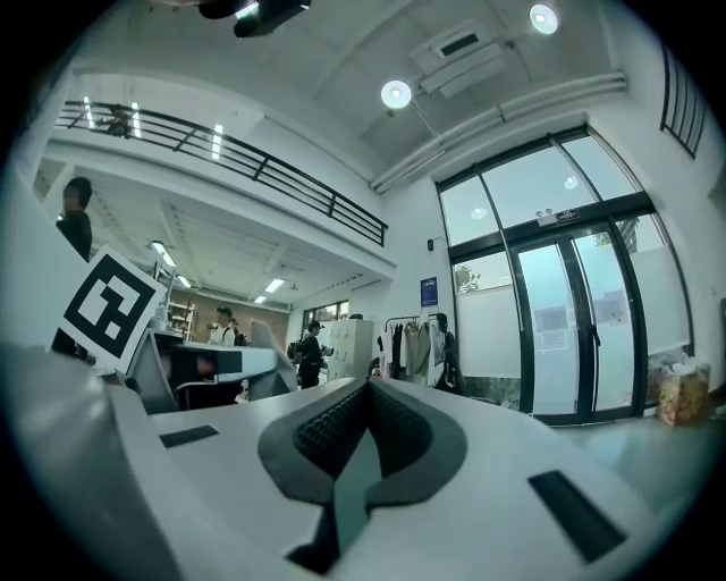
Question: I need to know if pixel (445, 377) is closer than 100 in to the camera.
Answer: Yes

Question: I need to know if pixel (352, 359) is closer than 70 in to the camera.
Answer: No

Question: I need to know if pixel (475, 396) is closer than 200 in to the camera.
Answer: Yes

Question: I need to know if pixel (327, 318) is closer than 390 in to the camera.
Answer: Yes

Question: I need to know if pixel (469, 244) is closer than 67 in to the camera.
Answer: No

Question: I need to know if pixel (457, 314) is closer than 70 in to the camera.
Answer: No

